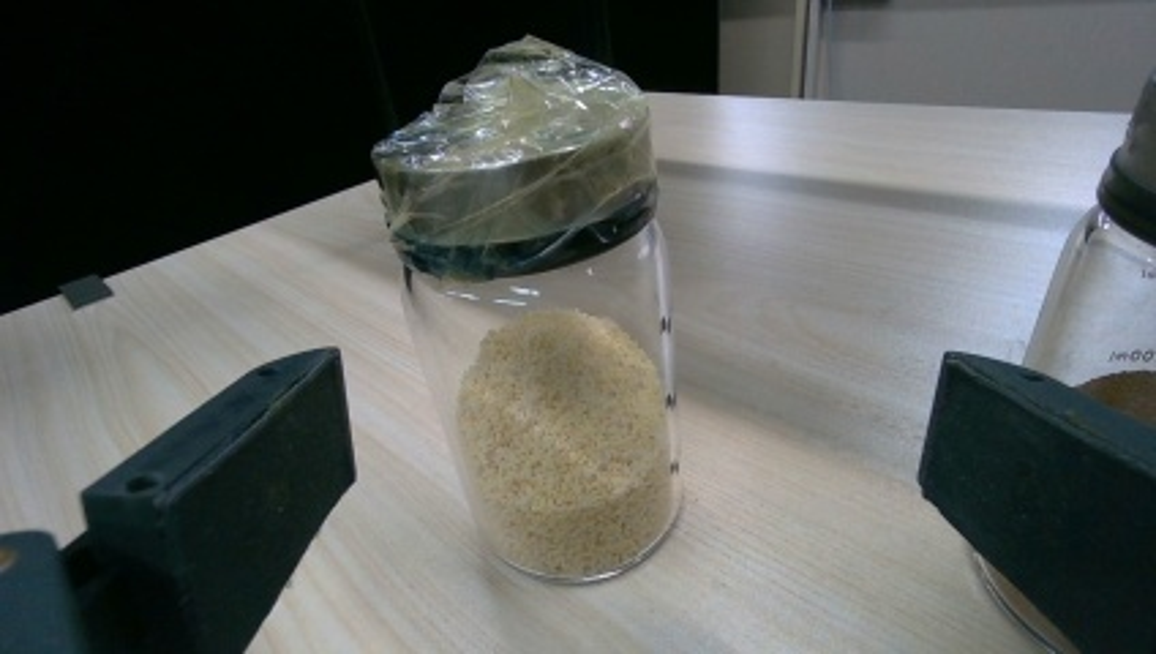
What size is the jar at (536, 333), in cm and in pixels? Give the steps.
True size ≈ 12.4 cm
Edge pixels: (499, 48), (569, 580)
Size in the image = √((569 − 499)² + (580 − 48)²) = 537 px
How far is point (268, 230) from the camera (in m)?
0.409
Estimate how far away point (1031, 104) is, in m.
1.334
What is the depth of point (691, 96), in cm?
60.0
